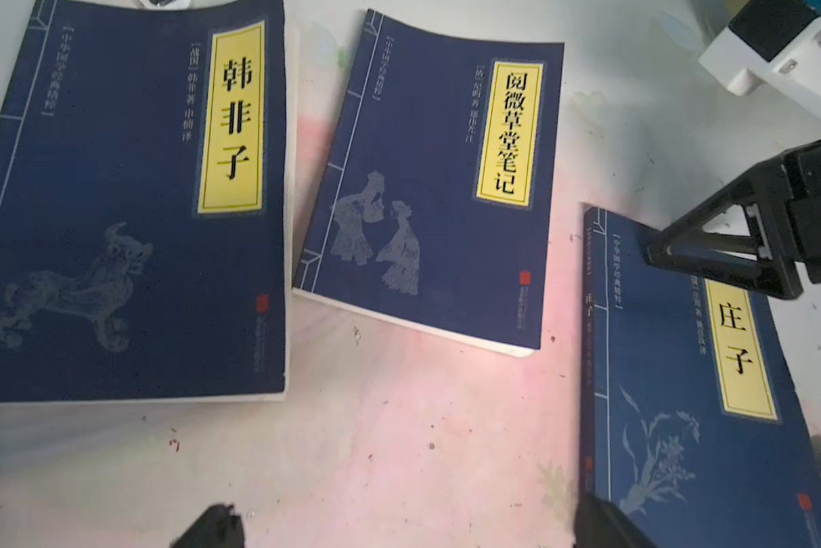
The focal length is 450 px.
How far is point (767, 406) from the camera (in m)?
0.272
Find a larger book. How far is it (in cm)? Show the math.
Location: (118, 290)
Endpoints: (98, 5), (106, 400)
Apparent span = √((106 − 98)² + (400 − 5)²) = 395 px
Actual span ≈ 18.0 cm
Distance = focal length × actual span ÷ apparent span = 450 × 18.0 ÷ 395 = 20.5 cm
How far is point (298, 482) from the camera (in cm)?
19.6
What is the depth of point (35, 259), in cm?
18.6
